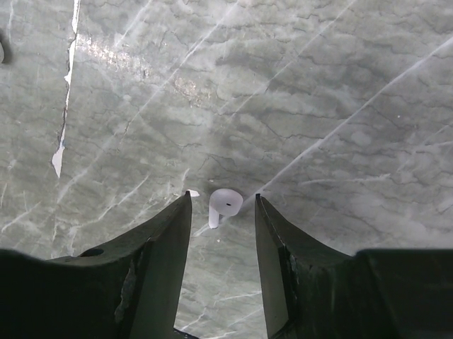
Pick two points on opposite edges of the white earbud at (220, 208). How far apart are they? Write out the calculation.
True size ≈ 1.8 cm
Edges: (209, 208), (239, 208)
Size in the image = 239 − 209 = 30 px
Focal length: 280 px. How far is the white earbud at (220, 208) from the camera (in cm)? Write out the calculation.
Depth = focal length × true size / size in the image = 280 × 1.8 / 30 = 16.8 cm
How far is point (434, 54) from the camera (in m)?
0.119
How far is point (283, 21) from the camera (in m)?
0.122
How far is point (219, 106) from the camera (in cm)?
14.3
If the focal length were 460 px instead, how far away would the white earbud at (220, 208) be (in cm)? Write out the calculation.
Depth = focal length × true size / size in the image = 460 × 1.8 / 30 = 27.6 cm
